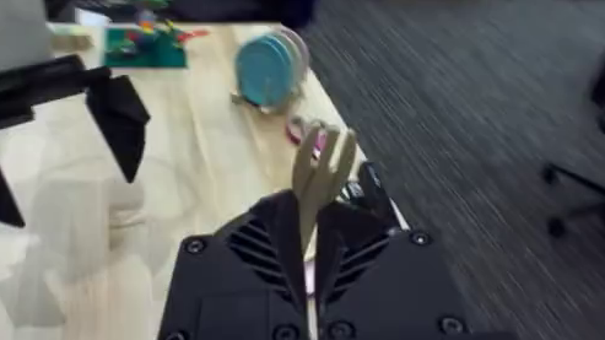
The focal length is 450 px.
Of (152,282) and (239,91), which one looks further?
(239,91)

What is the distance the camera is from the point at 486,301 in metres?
1.57

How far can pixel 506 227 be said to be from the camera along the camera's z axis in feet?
6.05

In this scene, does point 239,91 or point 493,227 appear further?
point 493,227

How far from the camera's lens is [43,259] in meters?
0.53

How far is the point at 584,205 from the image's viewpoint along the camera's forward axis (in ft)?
6.68

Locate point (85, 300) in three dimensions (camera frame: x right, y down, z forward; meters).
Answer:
(-0.239, 0.143, 0.497)

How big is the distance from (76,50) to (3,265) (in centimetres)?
49.1

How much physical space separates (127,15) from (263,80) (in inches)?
12.31

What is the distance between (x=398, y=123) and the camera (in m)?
2.27

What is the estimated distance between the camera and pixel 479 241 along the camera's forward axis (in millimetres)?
1770

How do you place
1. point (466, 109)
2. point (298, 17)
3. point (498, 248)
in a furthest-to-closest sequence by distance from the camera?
point (466, 109)
point (298, 17)
point (498, 248)

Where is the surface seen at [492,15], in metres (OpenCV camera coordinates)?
(1.533, -1.249, 3.582)

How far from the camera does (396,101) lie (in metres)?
2.42

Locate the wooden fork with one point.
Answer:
(320, 181)

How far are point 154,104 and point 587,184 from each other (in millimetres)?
2024

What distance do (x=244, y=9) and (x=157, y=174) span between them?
1264 millimetres

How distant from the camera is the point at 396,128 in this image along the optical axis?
88.08 inches
